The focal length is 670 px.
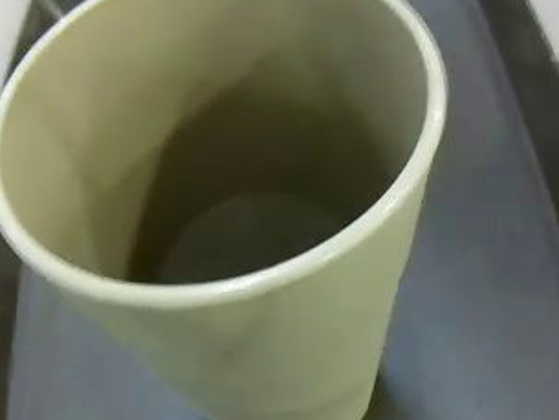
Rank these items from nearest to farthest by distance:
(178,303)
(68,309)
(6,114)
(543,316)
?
1. (178,303)
2. (6,114)
3. (543,316)
4. (68,309)

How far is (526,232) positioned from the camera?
278 millimetres

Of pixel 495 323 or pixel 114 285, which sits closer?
pixel 114 285

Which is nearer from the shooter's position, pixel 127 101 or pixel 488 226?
pixel 127 101

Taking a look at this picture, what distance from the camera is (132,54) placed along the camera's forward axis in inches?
6.13

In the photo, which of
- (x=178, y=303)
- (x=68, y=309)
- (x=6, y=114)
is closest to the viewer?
(x=178, y=303)

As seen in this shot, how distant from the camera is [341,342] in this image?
0.136 m

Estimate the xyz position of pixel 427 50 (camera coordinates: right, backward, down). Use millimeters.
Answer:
(27, -122, -31)

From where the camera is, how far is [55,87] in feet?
0.467

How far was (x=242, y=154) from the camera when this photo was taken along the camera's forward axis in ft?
0.655

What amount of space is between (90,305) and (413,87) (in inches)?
2.93

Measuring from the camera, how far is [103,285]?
103 millimetres

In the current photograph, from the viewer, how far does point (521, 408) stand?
236 mm

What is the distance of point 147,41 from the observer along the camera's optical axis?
0.510 feet

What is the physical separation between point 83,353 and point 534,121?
23.4cm

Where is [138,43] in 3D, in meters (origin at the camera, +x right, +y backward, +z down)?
(-0.034, -0.155, -0.040)

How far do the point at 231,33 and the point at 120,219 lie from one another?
58mm

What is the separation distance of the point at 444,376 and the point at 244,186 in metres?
0.110

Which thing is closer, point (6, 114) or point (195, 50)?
point (6, 114)

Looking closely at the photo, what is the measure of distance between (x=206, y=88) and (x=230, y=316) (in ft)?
0.282

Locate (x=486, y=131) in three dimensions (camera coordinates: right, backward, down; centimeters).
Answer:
(9.9, -31.2, -4.0)

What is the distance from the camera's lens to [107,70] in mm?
154

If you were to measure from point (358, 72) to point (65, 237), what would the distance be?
7.7 cm
